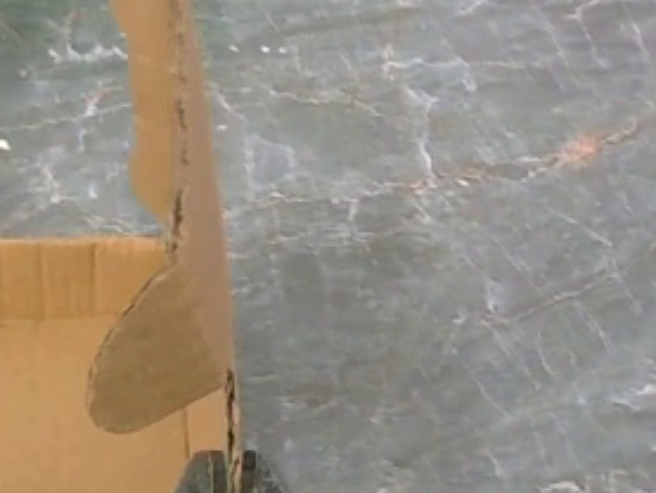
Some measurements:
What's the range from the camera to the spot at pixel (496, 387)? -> 12.7 in
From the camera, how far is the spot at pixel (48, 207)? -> 13.8 in
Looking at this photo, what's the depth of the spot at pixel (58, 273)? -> 10.2 in
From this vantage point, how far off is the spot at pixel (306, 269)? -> 13.6 in
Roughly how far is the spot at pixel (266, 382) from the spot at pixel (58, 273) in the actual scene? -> 3.5 in
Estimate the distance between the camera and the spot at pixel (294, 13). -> 16.3 in
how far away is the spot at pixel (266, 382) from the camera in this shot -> 12.5 in
